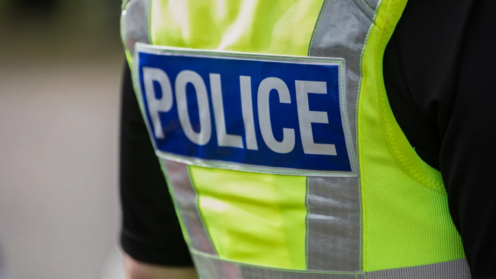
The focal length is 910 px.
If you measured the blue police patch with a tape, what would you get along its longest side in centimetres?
22.5 cm.

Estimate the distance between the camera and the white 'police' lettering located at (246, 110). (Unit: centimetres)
94.0 cm.

